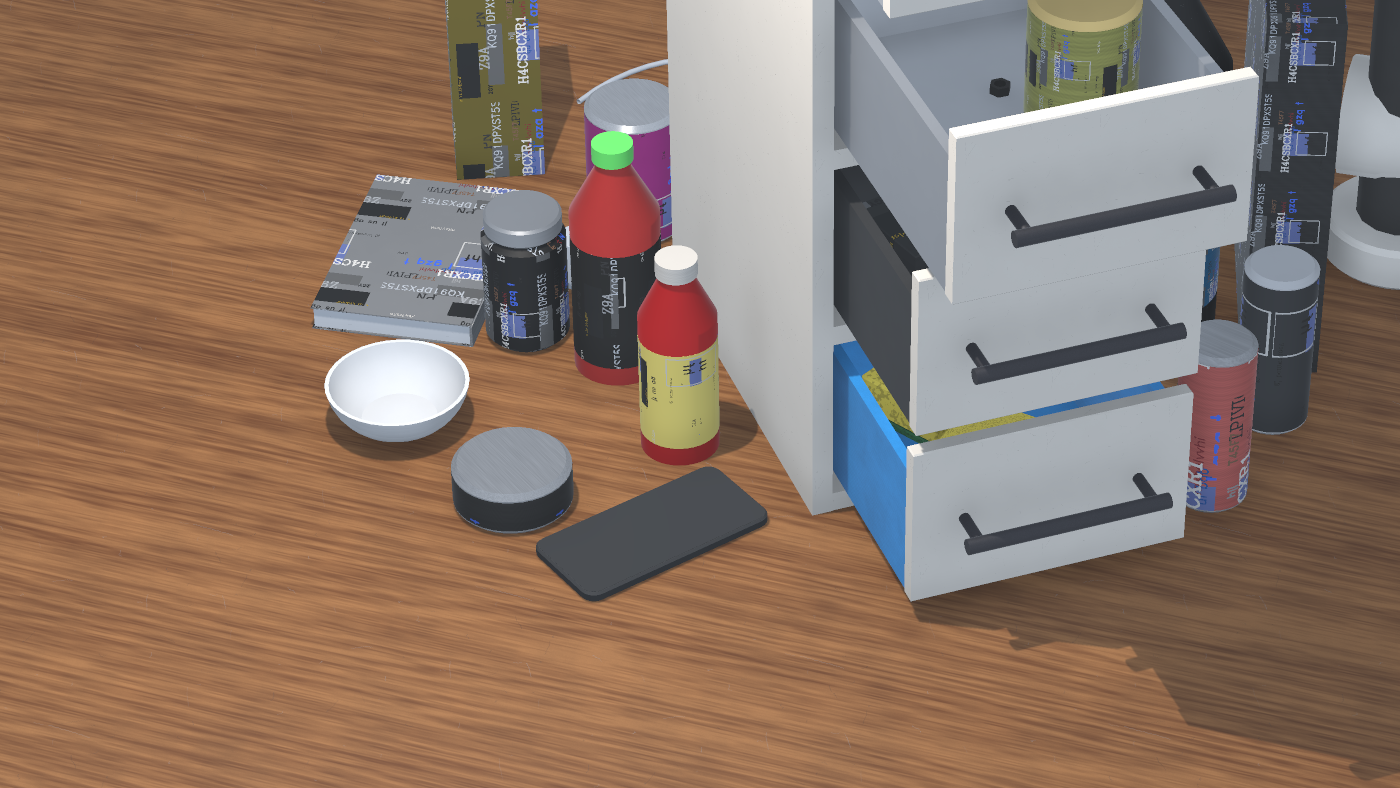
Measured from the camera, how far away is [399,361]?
303.9cm

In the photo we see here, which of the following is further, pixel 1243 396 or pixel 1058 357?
pixel 1243 396

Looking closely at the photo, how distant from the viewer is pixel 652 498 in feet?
9.60

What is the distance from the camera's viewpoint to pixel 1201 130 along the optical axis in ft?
8.48

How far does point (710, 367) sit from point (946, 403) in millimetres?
261

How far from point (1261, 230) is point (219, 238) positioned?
80.3 centimetres

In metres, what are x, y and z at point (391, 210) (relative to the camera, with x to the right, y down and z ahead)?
(-0.236, -0.141, 3.198)

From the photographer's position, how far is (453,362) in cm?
301.9

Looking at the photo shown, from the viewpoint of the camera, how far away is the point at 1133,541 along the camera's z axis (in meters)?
2.85

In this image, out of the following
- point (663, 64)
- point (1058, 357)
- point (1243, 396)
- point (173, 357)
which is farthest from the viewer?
point (663, 64)

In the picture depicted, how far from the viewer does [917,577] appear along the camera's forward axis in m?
2.81

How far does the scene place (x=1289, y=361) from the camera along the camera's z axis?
2.94 meters

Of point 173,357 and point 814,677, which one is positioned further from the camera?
point 173,357

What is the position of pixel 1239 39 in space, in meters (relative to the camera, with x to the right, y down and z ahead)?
(0.441, -0.290, 3.411)

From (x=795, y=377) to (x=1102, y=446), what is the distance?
0.751ft

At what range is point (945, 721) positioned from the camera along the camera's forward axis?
2.74 metres

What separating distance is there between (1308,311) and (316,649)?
2.398ft
